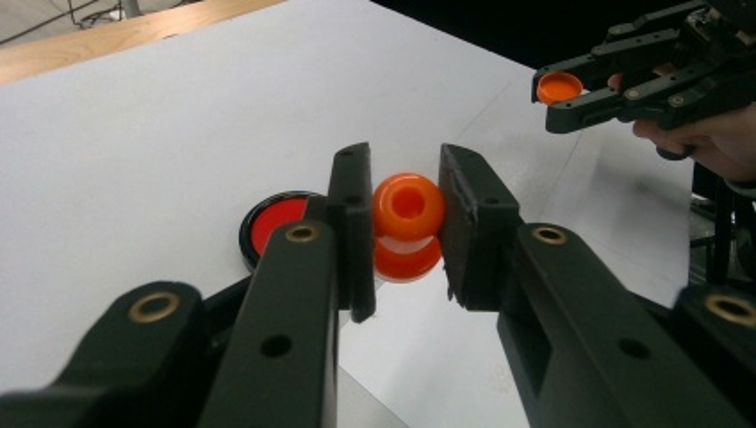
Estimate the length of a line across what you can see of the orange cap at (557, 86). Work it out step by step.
True size ≈ 2.9 cm
Endpoints: (535, 92), (580, 81)
Size in pixels = √((580 - 535)² + (92 - 81)²) = 46 px
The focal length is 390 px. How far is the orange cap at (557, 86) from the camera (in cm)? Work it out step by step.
Distance from the camera = focal length × true size / size in pixels = 390 × 2.9 / 46 = 24.6 cm
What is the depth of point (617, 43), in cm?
25.4
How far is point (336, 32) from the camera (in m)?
0.450
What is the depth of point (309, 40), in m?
0.425
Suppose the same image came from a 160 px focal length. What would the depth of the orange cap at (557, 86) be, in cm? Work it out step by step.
Distance from the camera = focal length × true size / size in pixels = 160 × 2.9 / 46 = 10.1 cm
